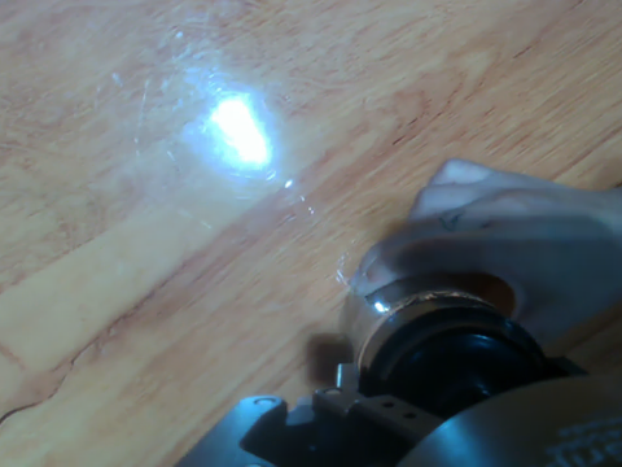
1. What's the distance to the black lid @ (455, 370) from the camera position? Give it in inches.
6.9
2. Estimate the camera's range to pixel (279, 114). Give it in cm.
29.0
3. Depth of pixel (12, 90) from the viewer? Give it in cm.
28.9
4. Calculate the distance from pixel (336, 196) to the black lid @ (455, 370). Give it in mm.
137
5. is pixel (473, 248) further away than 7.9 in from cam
Yes
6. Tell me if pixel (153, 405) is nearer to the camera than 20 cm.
No
